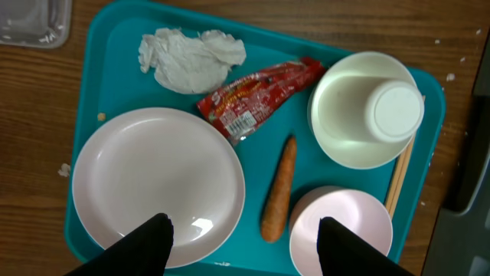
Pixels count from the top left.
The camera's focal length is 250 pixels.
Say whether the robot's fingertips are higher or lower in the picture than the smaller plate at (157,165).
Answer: lower
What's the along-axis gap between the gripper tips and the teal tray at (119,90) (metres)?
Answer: 0.195 m
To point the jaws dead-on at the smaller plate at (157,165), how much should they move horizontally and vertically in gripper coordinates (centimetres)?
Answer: left by 10.1 cm, then down by 8.1 cm
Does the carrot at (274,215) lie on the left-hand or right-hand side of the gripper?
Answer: right
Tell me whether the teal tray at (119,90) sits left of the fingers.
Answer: yes
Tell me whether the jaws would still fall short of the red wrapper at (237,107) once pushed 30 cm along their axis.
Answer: no
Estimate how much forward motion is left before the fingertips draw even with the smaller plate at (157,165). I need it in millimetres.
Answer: 171 mm
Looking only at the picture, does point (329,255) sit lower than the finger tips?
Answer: yes
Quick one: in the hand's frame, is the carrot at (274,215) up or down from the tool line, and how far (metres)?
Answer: down by 0.133 m
